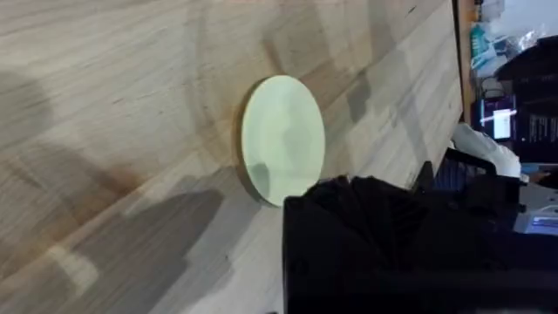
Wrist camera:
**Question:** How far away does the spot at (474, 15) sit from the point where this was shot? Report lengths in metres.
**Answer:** 1.912 m.

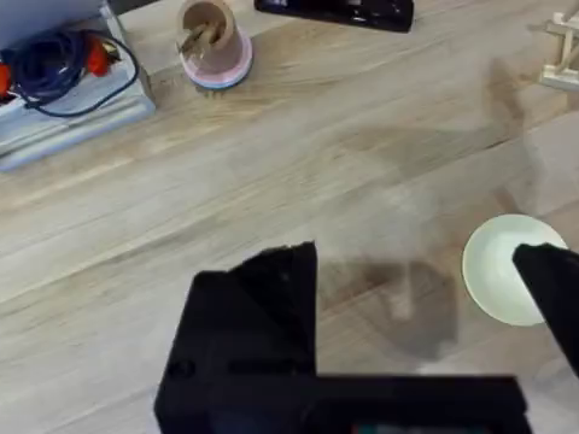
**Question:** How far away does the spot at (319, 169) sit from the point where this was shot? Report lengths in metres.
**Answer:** 0.482 m.

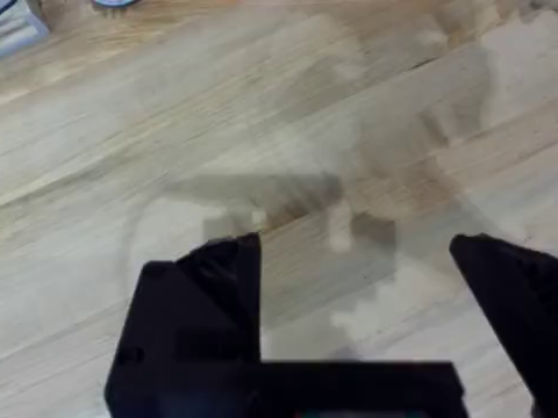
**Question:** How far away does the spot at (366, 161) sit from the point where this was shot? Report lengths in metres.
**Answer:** 0.439 m.

